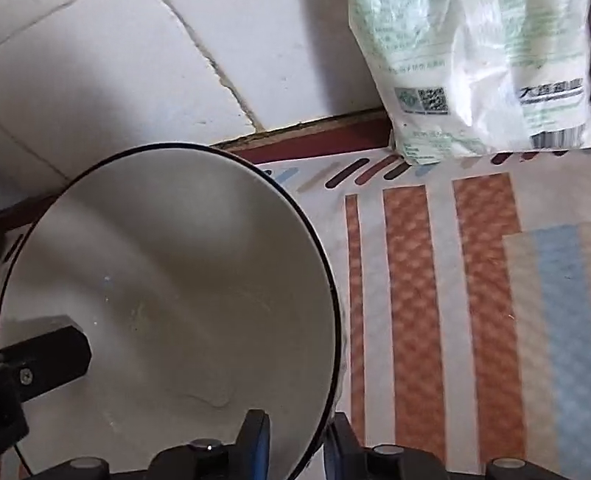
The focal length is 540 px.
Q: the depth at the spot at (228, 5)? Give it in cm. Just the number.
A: 24.4
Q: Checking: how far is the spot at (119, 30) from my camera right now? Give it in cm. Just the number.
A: 25.5
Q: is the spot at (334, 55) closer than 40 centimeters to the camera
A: yes
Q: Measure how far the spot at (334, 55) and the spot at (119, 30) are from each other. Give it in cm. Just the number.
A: 11.0
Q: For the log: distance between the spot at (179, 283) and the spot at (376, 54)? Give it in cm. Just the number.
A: 12.7
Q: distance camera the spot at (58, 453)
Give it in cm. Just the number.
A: 15.0
